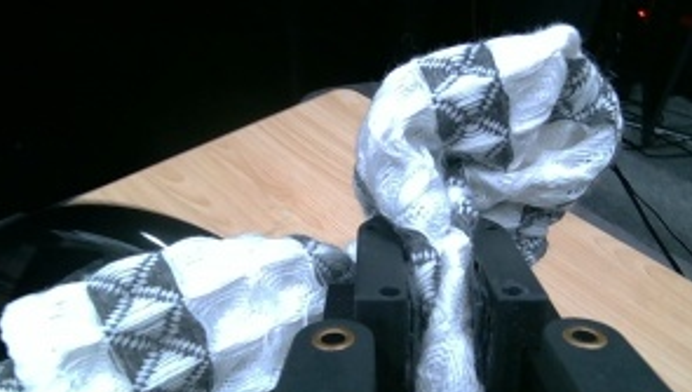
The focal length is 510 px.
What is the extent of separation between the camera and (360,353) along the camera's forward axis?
0.214 ft

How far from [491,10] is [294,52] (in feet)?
1.95

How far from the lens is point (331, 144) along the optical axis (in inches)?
21.89

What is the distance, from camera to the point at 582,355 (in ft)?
0.21

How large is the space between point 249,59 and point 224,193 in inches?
30.30

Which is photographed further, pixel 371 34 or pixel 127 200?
pixel 371 34

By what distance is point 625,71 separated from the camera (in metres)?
1.80

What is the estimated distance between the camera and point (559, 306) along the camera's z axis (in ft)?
1.26

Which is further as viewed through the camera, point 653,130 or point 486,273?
point 653,130

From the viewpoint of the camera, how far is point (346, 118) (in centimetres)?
59.4

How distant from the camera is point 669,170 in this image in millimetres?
1567

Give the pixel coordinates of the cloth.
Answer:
(475,125)

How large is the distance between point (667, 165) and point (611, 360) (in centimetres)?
182.7

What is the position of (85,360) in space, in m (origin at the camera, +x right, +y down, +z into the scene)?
(-0.046, 0.029, 0.092)

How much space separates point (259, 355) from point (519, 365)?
0.157 feet

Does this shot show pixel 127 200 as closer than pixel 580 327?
No

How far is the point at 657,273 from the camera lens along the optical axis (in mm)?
409

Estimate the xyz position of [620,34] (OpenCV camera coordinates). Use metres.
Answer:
(0.955, -0.564, 1.727)
